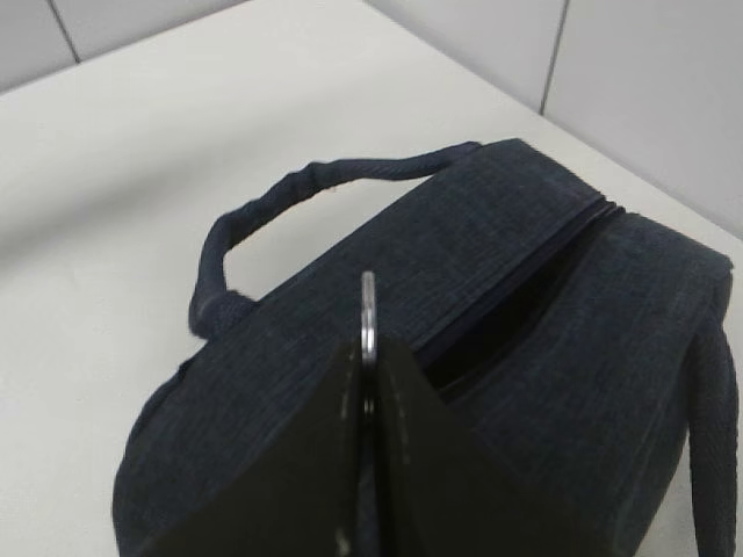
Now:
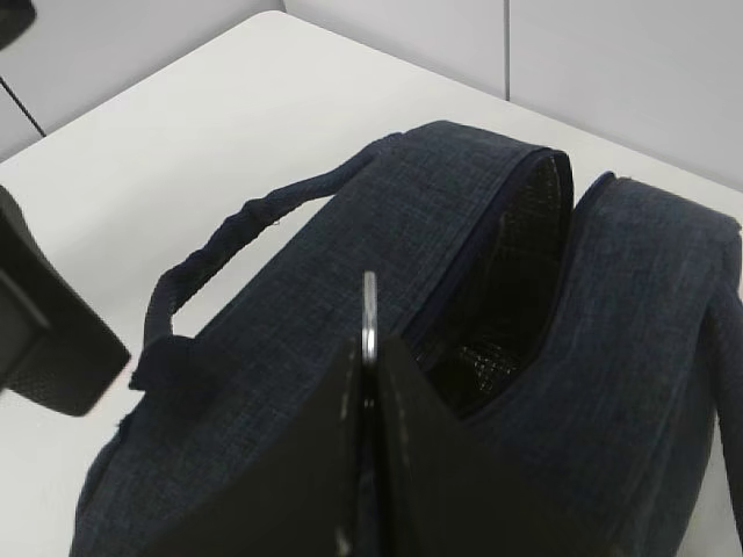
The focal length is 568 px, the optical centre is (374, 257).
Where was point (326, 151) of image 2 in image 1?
[359, 130]
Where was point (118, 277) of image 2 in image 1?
[140, 215]
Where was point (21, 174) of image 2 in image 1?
[52, 95]
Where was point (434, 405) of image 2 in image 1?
on the gripper
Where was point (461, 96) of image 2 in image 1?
[497, 102]
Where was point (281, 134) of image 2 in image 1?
[317, 104]
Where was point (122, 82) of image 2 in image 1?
[164, 23]
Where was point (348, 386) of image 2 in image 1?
on the gripper
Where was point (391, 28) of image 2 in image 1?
[440, 21]
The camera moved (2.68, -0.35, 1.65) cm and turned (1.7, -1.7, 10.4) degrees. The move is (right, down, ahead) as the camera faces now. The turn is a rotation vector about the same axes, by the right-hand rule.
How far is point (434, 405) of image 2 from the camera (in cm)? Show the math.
Same point in image 1: it moves with the camera, so can't triangulate
Estimated depth ≈ 8.9 cm
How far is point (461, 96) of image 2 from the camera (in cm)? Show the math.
Same point in image 1: (497, 102)
Lens distortion: small
With the camera's turn undone = (497, 102) rotated by (-1.7, 1.7, -10.4) degrees = (485, 98)
Disparity in x = 485 - 461 = 24 px
Pixels from centre = 485 - 374 = 111 px
Depth = (focal length · move right - pixels from centre · move ahead) / disparity = (568 · 2.68 - 111 · 1.65) / 24 = (1522.24 - 183.15) / 24 = 1339.09 / 24 = 55.8 cm
